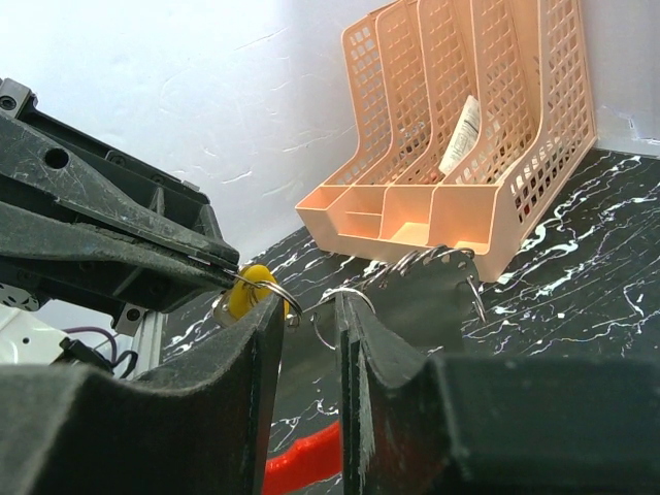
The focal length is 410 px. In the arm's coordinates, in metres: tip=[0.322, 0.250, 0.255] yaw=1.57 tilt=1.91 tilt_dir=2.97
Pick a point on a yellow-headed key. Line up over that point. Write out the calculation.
Yellow-headed key: at (248, 289)
Spot straight below the gripper: below the picture
Offset right in the picture ~ -0.014 m
Offset up in the picture ~ -0.009 m, after correcting for the viewing angle (in raw pixels, the point is above the landing spot)
Picture right, in the arm's axes = (cos(yaw), sin(yaw)) = (cos(1.57), sin(1.57)) = (0.001, 1.000)
Picture up, in the arm's axes = (-sin(yaw), cos(yaw)) = (-1.000, 0.001)
Move = offset right * picture right + offset up * picture up = -0.014 * (0.001, 1.000) + (-0.009) * (-1.000, 0.001) = (0.009, -0.014) m
New position = tip + move = (0.322, 0.250) + (0.009, -0.014) = (0.331, 0.236) m
Distance to move = sqrt(0.009**2 + (-0.014)**2) = 0.017 m
Lined up already (within 0.02 m)? 0.017 < 0.02, so yes
